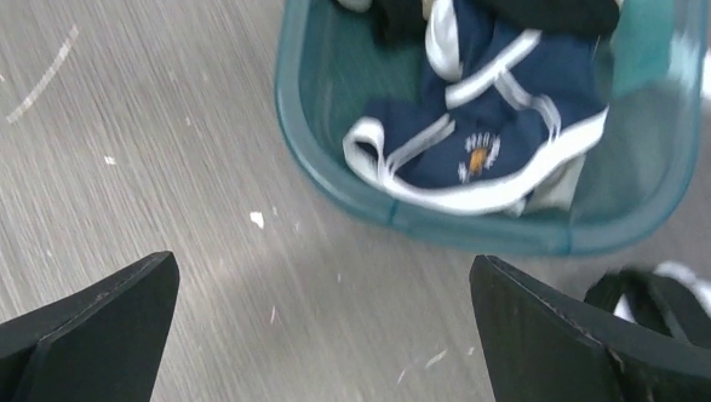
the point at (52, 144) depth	0.340 m
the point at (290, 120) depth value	0.280 m
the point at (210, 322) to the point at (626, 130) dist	0.303 m
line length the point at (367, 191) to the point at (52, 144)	0.219 m
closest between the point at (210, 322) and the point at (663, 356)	the point at (663, 356)
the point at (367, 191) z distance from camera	0.281 m
